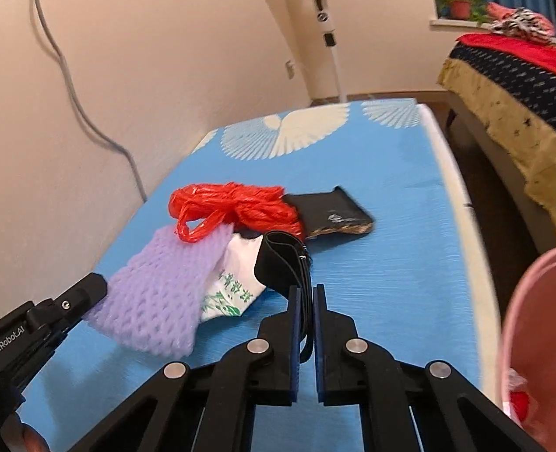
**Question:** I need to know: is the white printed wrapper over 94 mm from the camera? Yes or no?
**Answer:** Yes.

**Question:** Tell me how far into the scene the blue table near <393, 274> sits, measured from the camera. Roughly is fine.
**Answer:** Maybe 194 mm.

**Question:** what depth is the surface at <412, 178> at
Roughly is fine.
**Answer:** Around 268 mm.

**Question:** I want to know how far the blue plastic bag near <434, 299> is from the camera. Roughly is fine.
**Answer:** I'd need a view that shows the blue plastic bag, and this one doesn't.

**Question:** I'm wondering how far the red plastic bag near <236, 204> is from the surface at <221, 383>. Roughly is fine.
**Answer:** Somewhere around 203 mm.

